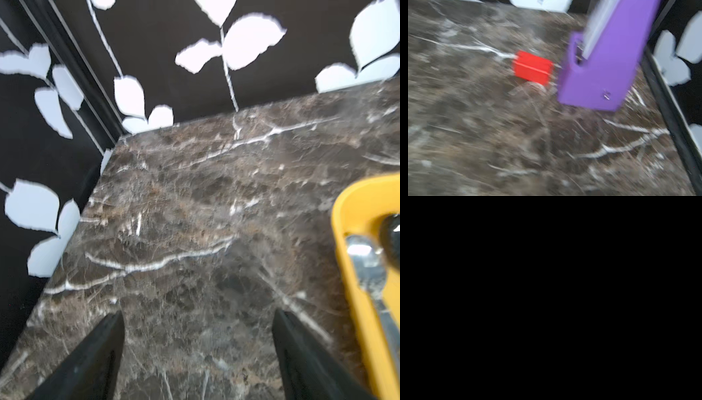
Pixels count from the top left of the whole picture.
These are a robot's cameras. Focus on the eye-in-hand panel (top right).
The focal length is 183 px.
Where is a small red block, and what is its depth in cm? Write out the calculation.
Location: (533, 66)
Edges: (512, 61), (551, 75)
Span in the image = √((551 - 512)² + (75 - 61)²) = 41 px
Physical span ≈ 6.3 cm
Depth = focal length × physical span / span in the image = 183 × 6.3 / 41 = 28.1 cm
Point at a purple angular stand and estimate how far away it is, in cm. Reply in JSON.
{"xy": [609, 61], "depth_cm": 23.9}
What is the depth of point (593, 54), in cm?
23.3
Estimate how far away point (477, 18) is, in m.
0.36
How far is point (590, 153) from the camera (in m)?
0.27
